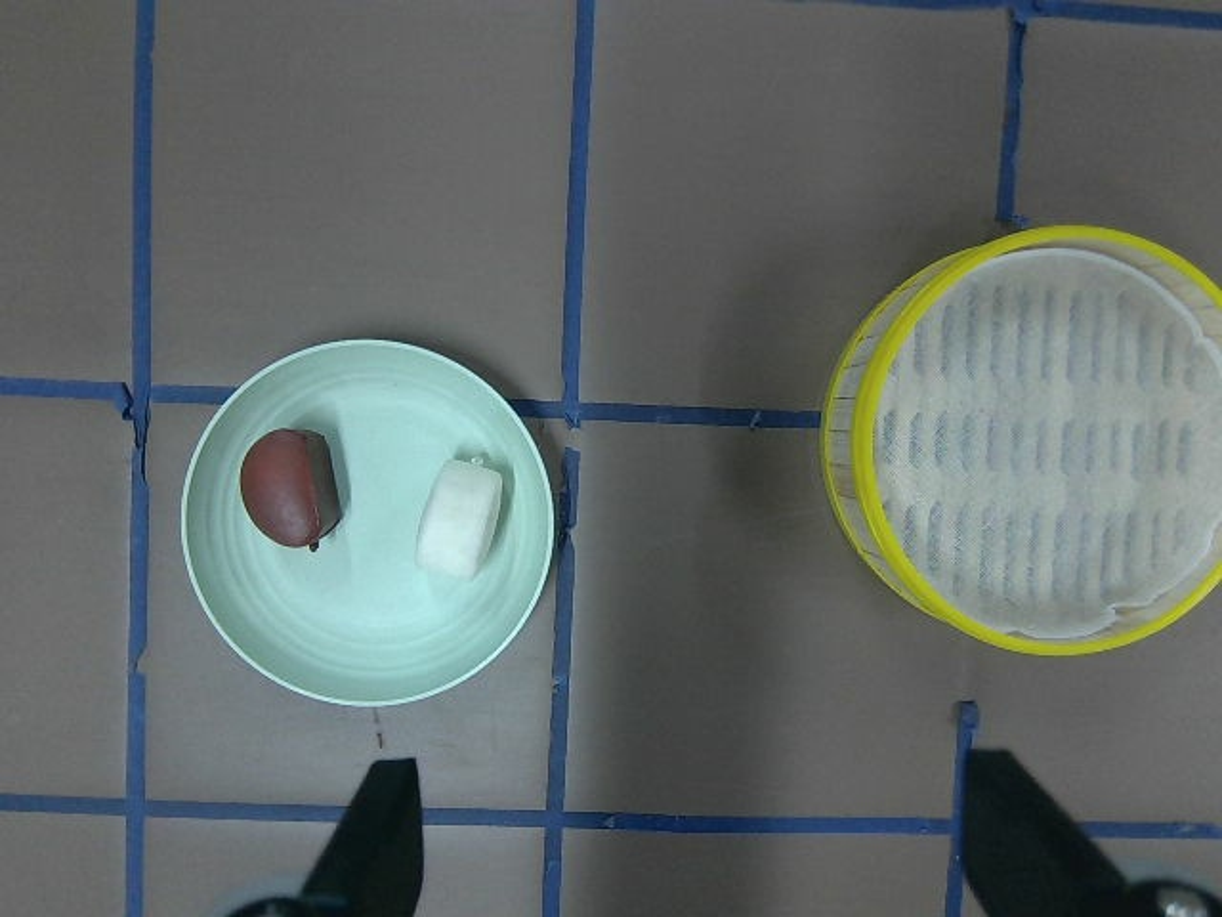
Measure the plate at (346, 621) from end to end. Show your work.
Actual size ≈ 20.1 cm
Endpoints: (182, 522), (552, 522)
Size in pixels = 552 − 182 = 370 px
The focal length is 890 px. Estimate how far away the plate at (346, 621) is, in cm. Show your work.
Depth = focal length × actual size / size in pixels = 890 × 20.1 / 370 = 48.3 cm
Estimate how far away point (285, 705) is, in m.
0.523
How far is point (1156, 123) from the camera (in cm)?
49.1
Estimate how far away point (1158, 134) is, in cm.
49.2
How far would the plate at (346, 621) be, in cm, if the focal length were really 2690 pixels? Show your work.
Depth = focal length × actual size / size in pixels = 2690 × 20.1 / 370 = 146.1 cm
